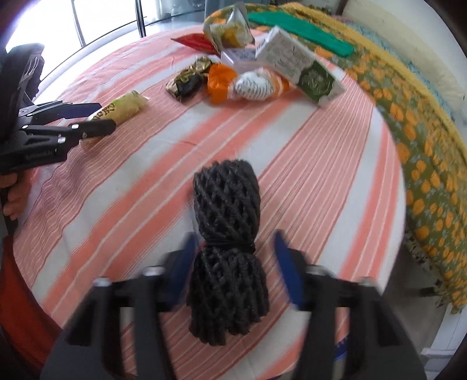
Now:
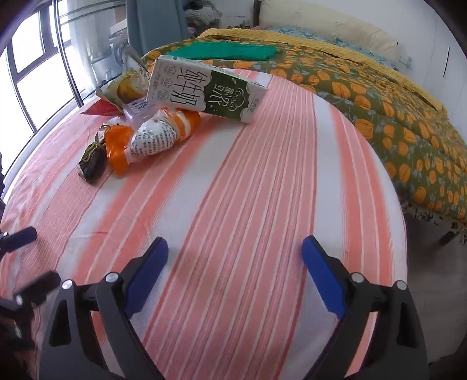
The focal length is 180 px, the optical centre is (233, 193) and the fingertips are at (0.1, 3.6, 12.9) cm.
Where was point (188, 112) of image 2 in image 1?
[283, 80]
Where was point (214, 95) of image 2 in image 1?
[308, 76]
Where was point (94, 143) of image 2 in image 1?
[190, 69]
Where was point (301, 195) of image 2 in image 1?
[343, 178]
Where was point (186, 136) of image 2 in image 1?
[277, 97]
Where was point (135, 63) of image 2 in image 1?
[243, 18]
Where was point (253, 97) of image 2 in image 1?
[333, 91]
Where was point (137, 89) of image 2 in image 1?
[238, 40]
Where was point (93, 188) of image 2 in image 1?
[182, 105]
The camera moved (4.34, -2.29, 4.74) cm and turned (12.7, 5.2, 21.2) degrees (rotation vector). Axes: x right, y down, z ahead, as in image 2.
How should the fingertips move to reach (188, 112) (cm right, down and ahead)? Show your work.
Match in image 1: (283, 80)
Lens distortion: too large to triangulate
Depth by eye ~ 16.5 cm
Right of the camera ~ -4.5 cm
Down from the camera ~ -8.1 cm
Offset = (right, down, depth) - fingertips = (-4.5, -8.1, 16.5) - (0.1, 3.6, 12.9) = (-4.6, -11.7, 3.6) cm
Between the fingers? no
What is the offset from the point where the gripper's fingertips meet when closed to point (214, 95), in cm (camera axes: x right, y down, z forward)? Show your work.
Match in image 1: (308, 76)
Lens distortion: too large to triangulate
Depth by eye ~ 15.8 cm
Right of the camera ~ -1.9 cm
Down from the camera ~ -9.6 cm
Offset = (right, down, depth) - fingertips = (-1.9, -9.6, 15.8) - (0.1, 3.6, 12.9) = (-2.0, -13.2, 2.9) cm
Between the fingers? no
